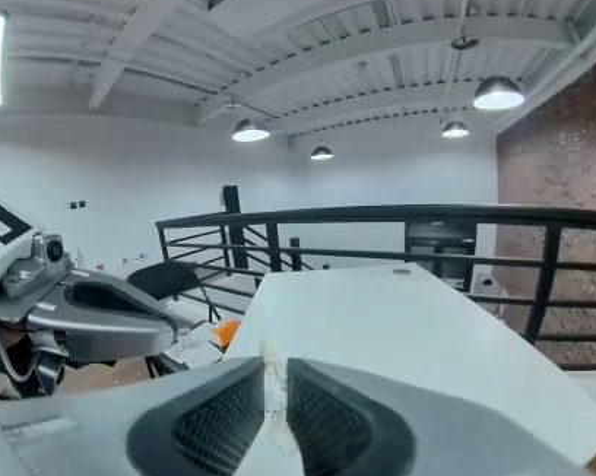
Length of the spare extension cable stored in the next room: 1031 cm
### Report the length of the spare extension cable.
The spare extension cable is 1031 cm long.

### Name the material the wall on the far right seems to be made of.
Brick

### I need to know: is the tabletop at (421,327) nearer the camera than point (456,148) is? Yes or no?
yes

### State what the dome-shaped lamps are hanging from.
The ceiling

### Which has the larger distance to the camera, point (322,193) or point (284,320)? Tell me briefly.
Point (322,193), I'd say.

### What's the range from the camera to point (427,186)? In cm, please. Tell me briefly.
Roughly 501 centimeters.

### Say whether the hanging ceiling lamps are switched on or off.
The hanging ceiling lamps are switched on.

### Let me check the distance from point (183,121) to the tabletop at (421,327). In cm, please. Tell me briefly.
Around 410 centimeters, point to point.

